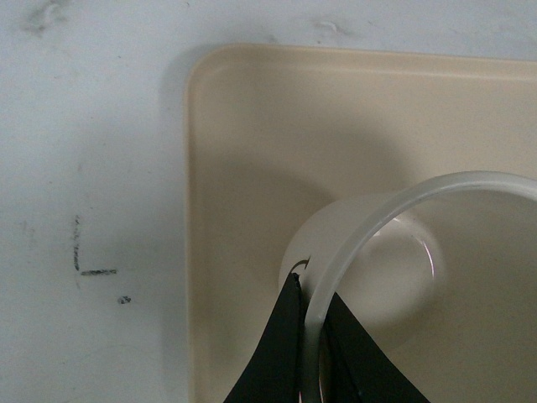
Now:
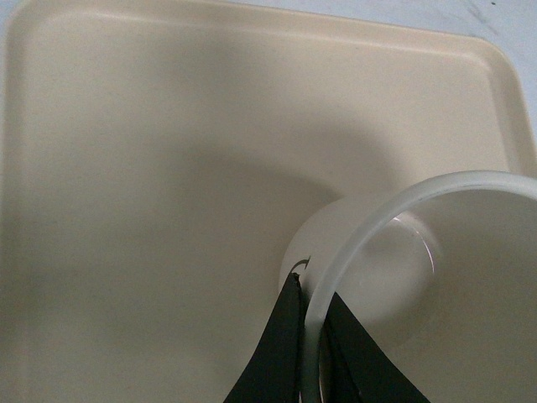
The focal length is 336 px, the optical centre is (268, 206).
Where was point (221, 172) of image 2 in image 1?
[344, 197]
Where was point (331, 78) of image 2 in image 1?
[430, 110]
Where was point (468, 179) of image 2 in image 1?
moved
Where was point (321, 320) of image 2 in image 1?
on the gripper
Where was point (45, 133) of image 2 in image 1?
[206, 168]
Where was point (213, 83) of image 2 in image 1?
[332, 120]
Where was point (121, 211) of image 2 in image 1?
[267, 232]
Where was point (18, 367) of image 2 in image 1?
[200, 357]
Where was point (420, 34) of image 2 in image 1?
[511, 64]
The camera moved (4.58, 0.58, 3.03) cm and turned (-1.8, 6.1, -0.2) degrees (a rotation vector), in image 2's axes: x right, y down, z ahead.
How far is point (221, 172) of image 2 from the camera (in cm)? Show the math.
Same point in image 1: (344, 197)
Lens distortion: small
With the camera's turn undone = (344, 197) rotated by (1.8, -6.1, 0.2) degrees = (307, 187)
Shift in x = 307 - 221 = 86 px
Pixels from centre = 307 - 268 = 39 px
Depth = (focal length * move right - pixels from centre * move ahead) / shift = (336 * 4.58 - 39 * 3.03) / 86 = (1538.88 - 118.17) / 86 = 1420.71 / 86 = 16.5 cm
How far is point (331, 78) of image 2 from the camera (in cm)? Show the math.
Same point in image 1: (430, 110)
Lens distortion: small
With the camera's turn undone = (430, 110) rotated by (1.8, -6.1, 0.2) degrees = (389, 103)
Shift in x = 389 - 331 = 58 px
Pixels from centre = 389 - 268 = 121 px
Depth = (focal length * move right - pixels from centre * move ahead) / shift = (336 * 4.58 - 121 * 3.03) / 58 = (1538.88 - 366.63) / 58 = 1172.25 / 58 = 20.2 cm
